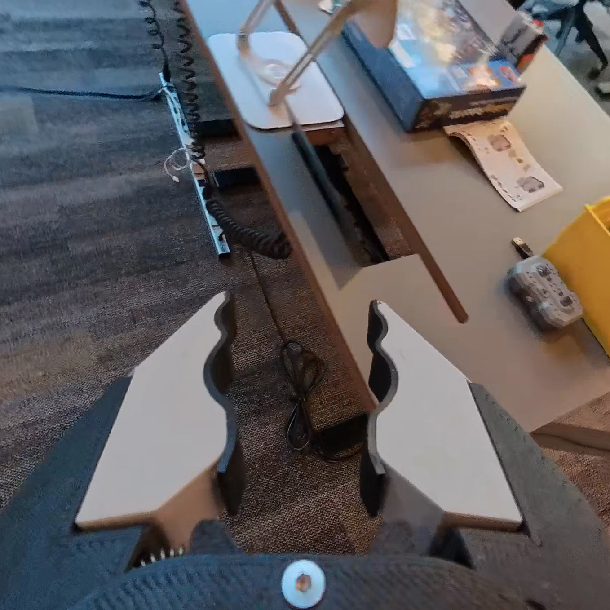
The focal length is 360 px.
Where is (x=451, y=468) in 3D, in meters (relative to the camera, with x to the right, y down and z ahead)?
(0.029, 0.032, 0.067)

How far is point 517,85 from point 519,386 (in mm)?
525

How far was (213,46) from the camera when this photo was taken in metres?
0.65

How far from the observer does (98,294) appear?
1.16 m

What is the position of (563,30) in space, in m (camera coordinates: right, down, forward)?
(1.489, -1.549, 2.219)

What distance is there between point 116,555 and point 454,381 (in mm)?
80

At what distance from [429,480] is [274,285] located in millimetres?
1229

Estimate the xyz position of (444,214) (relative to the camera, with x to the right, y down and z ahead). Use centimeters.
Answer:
(21.5, -13.2, 56.7)

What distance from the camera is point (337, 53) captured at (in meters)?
0.71

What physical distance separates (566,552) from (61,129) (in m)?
1.81

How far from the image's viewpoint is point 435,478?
0.215ft

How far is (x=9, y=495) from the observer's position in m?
0.86

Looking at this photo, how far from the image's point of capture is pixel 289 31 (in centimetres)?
71.7

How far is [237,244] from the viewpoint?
1336 millimetres

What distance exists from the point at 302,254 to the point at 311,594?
18.01 inches

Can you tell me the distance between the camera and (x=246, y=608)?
4.4cm

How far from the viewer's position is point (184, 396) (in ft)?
0.28

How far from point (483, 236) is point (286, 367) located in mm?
740
